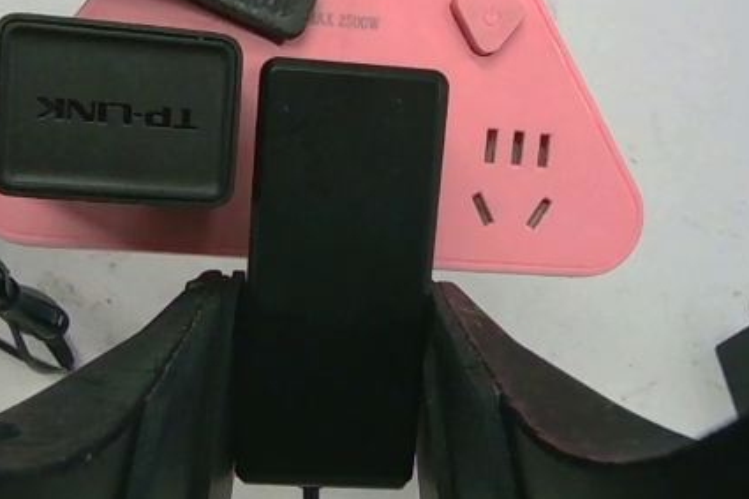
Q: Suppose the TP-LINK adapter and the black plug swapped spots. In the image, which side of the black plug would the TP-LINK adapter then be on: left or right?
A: Right
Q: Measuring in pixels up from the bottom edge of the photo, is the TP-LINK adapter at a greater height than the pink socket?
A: No
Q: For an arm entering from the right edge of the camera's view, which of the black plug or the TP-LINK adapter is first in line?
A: The black plug
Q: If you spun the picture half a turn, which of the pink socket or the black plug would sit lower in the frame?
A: The pink socket
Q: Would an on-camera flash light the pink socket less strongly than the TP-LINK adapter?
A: Yes
